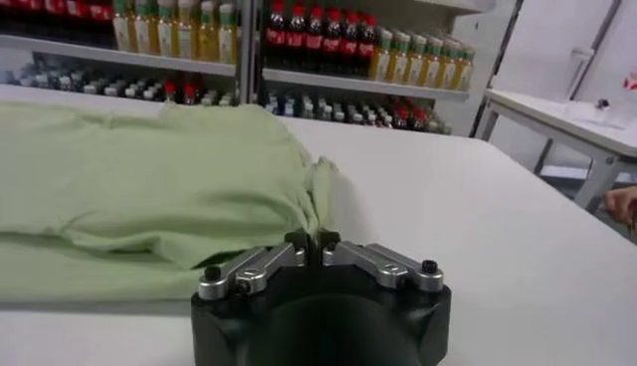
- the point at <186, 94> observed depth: 50 in
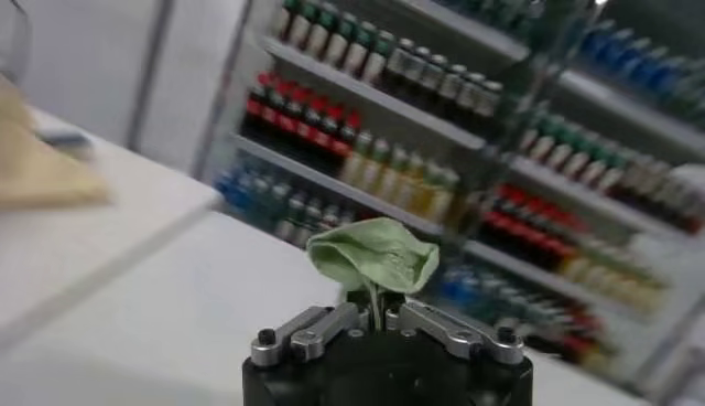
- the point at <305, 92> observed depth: 55 in
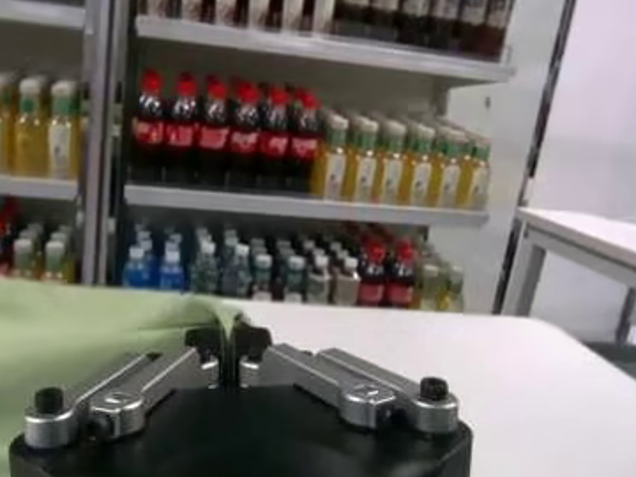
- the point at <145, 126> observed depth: 48 in
